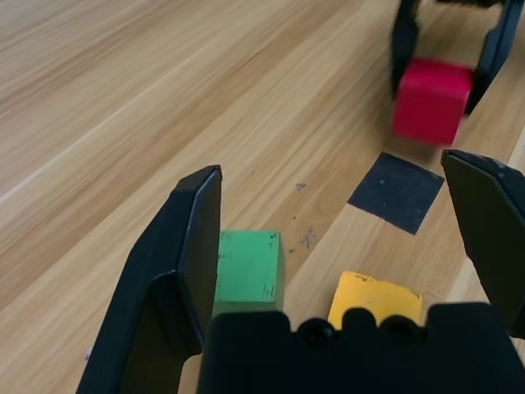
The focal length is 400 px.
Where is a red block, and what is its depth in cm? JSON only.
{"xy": [435, 88], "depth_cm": 23.6}
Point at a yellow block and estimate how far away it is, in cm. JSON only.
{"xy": [386, 299], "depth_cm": 18.8}
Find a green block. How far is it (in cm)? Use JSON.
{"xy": [249, 286], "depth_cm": 19.1}
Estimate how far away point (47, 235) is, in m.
0.267
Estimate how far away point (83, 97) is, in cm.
36.2
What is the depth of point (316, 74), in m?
0.363
